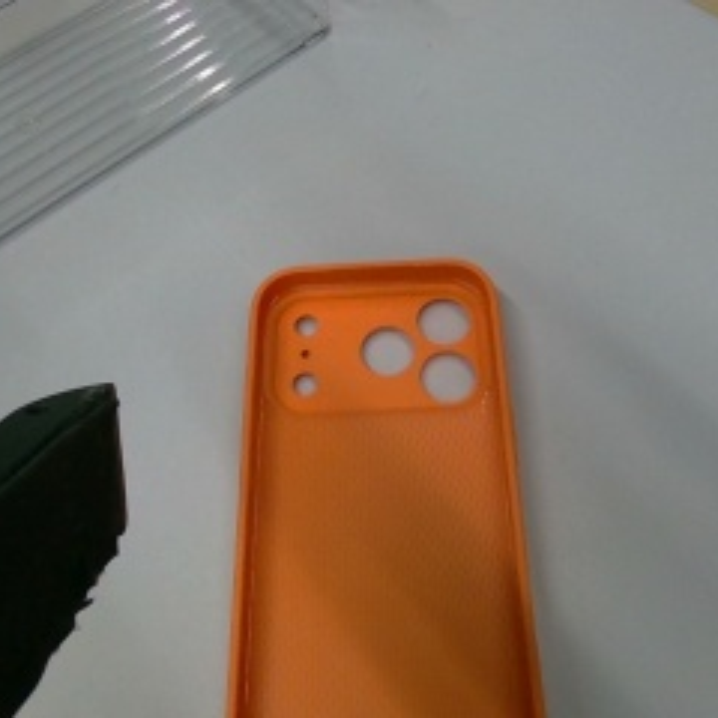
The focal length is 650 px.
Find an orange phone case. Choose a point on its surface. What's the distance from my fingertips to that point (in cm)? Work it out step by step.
Where the fingertips would meet: pixel (418, 396), depth ≈ 11.2 cm
Orange phone case: pixel (387, 495), depth ≈ 18.8 cm
Ahead = object depth - fingertip depth = 18.8 - 11.2 = 7.6 cm
Right of the fingertips ≈ -0.3 cm
Down from the fingertips ≈ 3.3 cm
Distance = √(ahead² + right² + down²) = √(7.6² + (-0.3)² + 3.3²) = 8.3 cm
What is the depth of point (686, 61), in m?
0.258
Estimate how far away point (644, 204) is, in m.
0.228
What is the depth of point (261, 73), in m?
0.273
